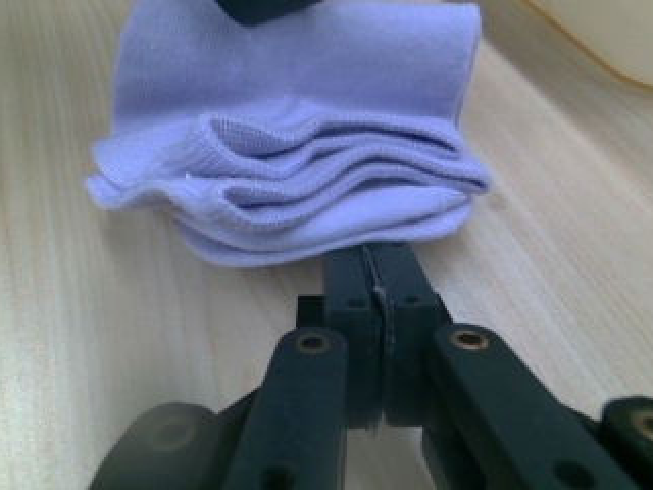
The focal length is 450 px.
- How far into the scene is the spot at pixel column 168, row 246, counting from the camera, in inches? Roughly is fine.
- I'd say 5 inches.
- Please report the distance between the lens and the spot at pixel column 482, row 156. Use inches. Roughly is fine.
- Roughly 5 inches.
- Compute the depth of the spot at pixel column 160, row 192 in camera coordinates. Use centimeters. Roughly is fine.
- 9 centimeters from the camera.
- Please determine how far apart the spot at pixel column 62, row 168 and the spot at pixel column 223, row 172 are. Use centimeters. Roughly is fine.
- I'd say 9 centimeters.
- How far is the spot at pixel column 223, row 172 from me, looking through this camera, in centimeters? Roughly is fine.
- The depth is 9 centimeters.
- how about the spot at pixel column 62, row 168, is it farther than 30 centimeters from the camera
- no
